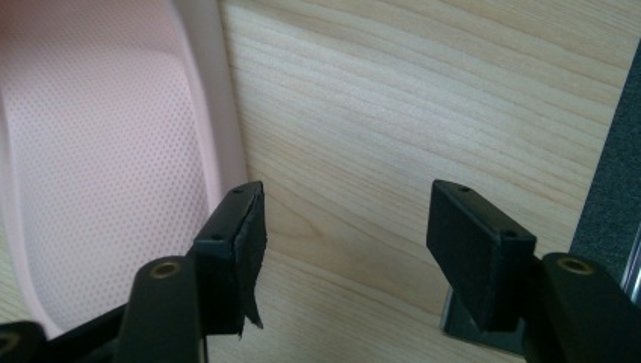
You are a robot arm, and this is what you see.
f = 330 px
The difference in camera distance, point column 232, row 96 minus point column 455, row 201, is 0.063 meters.
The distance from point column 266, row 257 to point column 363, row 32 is 0.116 meters.
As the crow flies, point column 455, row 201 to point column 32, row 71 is 0.161 meters.
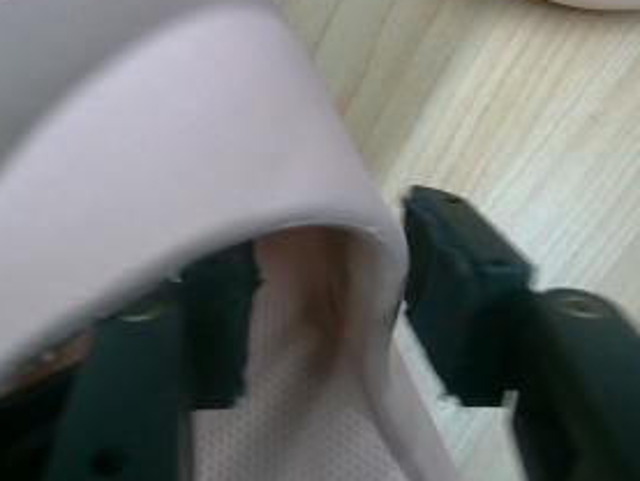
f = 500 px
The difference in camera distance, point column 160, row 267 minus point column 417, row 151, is -0.072 meters.
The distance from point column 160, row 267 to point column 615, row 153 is 0.146 meters.
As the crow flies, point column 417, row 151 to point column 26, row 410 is 0.124 meters.
